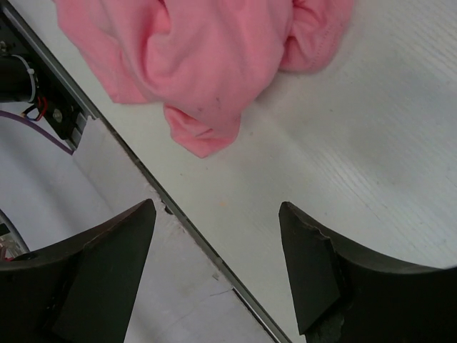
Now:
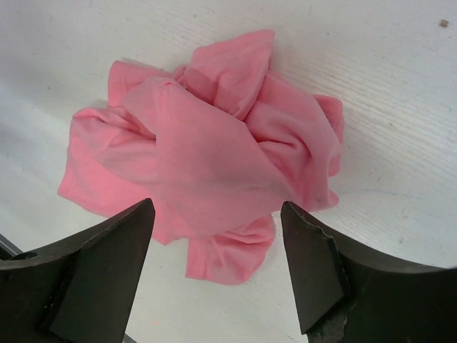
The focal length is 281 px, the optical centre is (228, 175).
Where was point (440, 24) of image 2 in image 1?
out of view
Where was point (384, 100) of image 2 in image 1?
out of view
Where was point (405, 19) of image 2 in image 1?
out of view
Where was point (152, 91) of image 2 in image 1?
out of view
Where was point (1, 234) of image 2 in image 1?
[58, 60]
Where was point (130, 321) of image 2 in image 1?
[189, 195]
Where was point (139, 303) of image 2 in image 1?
[207, 176]
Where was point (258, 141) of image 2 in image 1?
out of view
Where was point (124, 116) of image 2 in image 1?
out of view
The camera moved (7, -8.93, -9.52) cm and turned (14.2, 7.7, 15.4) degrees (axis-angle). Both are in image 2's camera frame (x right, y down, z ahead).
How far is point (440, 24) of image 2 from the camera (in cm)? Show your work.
Match in image 1: out of view, so can't triangulate
Depth by eye ≈ 21.2 cm
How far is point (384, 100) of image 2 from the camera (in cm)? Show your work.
Match in image 1: out of view, so can't triangulate
Depth by eye ≈ 23.4 cm
